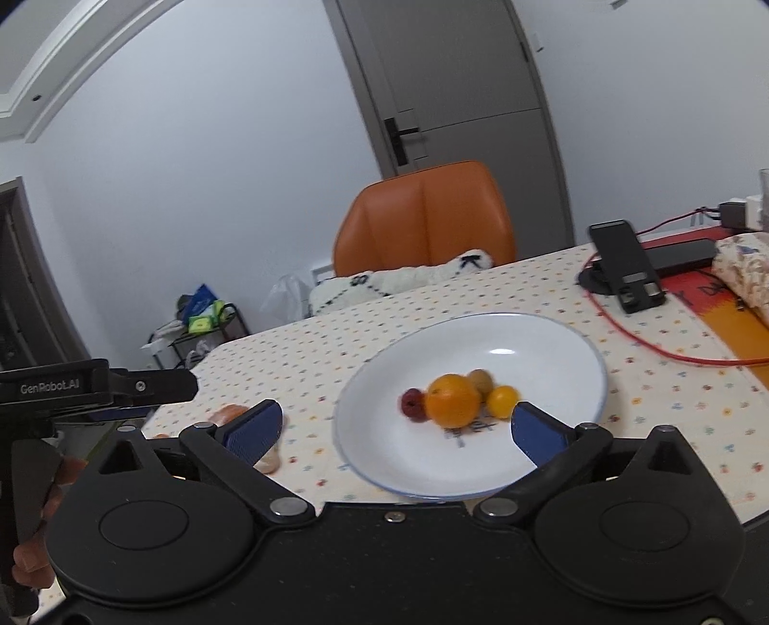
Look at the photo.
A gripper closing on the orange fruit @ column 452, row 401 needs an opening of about 4.1 centimeters.
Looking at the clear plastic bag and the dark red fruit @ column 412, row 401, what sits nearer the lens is the dark red fruit.
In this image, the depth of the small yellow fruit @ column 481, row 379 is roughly 27.7 centimeters.
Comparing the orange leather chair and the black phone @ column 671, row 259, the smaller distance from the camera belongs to the black phone.
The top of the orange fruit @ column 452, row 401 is 4.5 centimeters above the table.
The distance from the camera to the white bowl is 27.3 centimeters.
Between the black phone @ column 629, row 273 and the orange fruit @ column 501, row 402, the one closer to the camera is the orange fruit.
